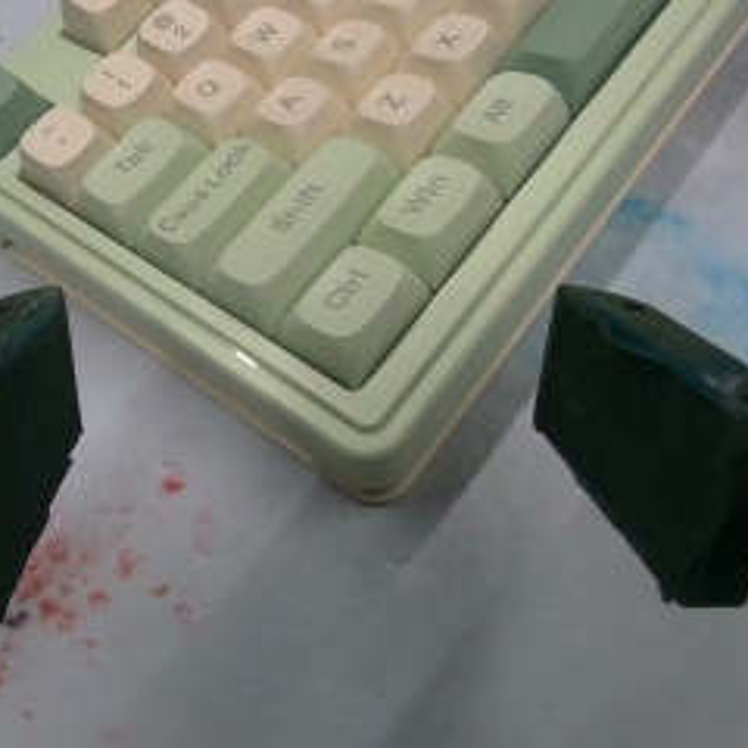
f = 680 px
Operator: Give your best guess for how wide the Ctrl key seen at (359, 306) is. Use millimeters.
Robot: About 22 millimeters, judging by the image.
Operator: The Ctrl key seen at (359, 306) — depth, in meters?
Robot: Somewhere near 0.113 meters.
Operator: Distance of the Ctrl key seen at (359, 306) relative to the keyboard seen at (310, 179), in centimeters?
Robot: Roughly 3.1 centimeters.
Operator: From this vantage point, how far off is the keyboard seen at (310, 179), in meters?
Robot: 0.127 meters from the camera.
